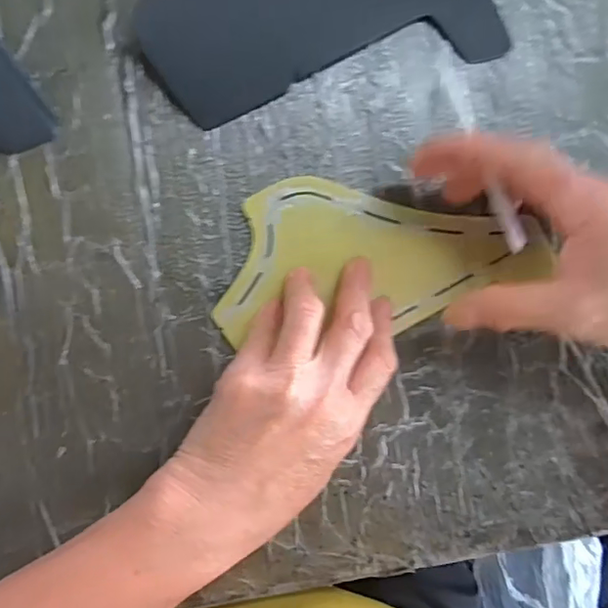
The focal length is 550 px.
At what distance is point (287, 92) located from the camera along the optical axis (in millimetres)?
308

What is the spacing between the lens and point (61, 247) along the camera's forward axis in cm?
28.6

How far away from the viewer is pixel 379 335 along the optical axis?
28.1 centimetres

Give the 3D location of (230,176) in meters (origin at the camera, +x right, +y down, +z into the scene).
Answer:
(-0.041, -0.068, 0.301)

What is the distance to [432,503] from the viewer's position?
306mm

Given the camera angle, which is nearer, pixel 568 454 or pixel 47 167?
pixel 47 167

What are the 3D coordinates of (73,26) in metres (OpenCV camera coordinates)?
(-0.120, -0.143, 0.290)

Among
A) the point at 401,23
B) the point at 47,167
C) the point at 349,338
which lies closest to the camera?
the point at 349,338

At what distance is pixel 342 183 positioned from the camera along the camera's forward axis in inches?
12.15

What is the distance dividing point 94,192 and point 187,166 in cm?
5.1

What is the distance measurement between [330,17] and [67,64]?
141mm

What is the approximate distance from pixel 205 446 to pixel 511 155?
18.7 centimetres

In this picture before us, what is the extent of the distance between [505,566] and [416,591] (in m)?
0.28

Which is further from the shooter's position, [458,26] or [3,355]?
[458,26]

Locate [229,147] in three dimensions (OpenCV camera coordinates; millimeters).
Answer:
(-41, -84, 302)

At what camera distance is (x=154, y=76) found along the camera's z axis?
0.971 feet

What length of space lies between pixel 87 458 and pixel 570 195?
0.27m

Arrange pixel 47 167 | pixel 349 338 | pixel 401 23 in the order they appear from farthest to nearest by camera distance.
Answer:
pixel 401 23 > pixel 47 167 > pixel 349 338

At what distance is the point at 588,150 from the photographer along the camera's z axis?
0.33 m

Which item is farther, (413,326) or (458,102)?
(413,326)

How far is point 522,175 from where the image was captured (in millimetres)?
258

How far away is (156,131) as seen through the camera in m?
0.30

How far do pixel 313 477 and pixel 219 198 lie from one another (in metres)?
0.15
